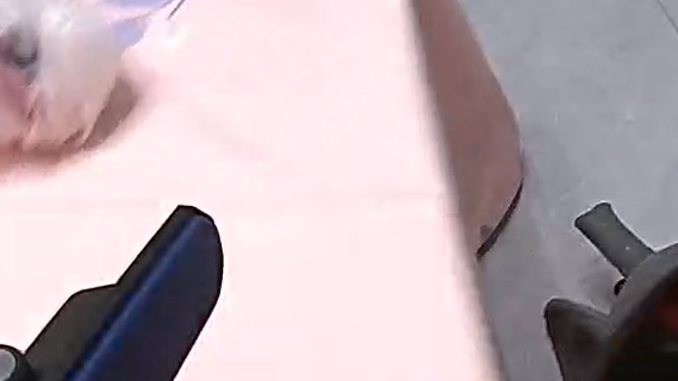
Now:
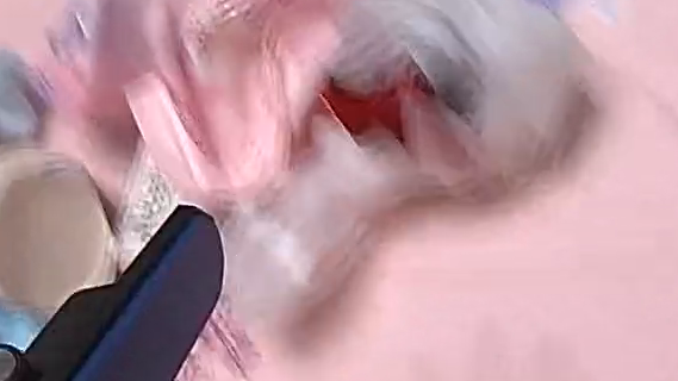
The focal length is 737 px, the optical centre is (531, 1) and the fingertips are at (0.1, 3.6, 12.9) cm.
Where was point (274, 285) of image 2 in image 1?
out of view
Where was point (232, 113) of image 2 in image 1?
out of view
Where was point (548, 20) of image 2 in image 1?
[114, 32]
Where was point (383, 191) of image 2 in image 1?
out of view
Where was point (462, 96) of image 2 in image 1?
[23, 60]
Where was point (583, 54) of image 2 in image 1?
[143, 66]
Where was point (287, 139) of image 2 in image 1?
out of view
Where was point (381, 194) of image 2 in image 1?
out of view
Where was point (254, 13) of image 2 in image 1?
out of view
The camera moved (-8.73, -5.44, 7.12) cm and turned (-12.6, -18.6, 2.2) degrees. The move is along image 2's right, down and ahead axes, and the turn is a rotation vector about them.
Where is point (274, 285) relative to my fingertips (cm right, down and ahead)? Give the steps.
Match in image 1: out of view, so can't triangulate
Depth by eye: about 19.4 cm
Right of the camera: about -7.5 cm
Down from the camera: about 8.3 cm
From the fingertips = (right, down, depth) - fingertips = (-7.5, 8.3, 19.4) - (0.1, 3.6, 12.9) = (-7.6, 4.7, 6.5) cm
If I closed now, would that point be between the fingertips? no
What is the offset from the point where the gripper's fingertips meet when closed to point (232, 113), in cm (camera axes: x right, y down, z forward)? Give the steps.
Match in image 1: out of view, so can't triangulate
Depth by eye: about 22.7 cm
Right of the camera: about -9.9 cm
Down from the camera: about 3.7 cm
From the fingertips = (right, down, depth) - fingertips = (-9.9, 3.7, 22.7) - (0.1, 3.6, 12.9) = (-10.0, 0.1, 9.8) cm
If I closed now, would that point be between the fingertips? no
